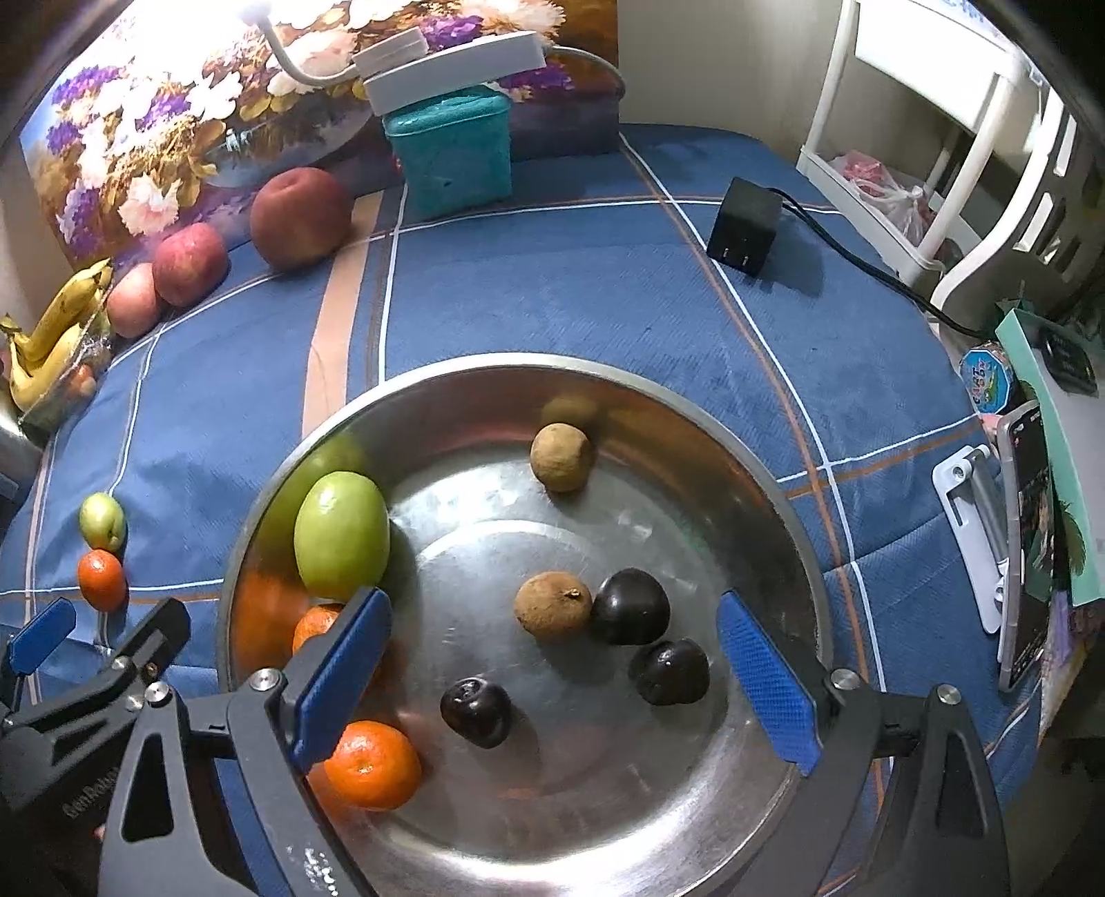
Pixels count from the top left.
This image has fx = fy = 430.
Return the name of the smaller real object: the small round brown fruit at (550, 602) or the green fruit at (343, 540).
small round brown fruit

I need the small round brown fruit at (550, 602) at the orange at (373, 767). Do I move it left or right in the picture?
left

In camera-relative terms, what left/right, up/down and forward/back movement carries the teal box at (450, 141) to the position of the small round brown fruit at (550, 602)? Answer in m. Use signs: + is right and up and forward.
[+0.063, -0.252, -0.064]

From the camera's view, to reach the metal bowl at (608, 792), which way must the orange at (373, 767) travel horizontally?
right

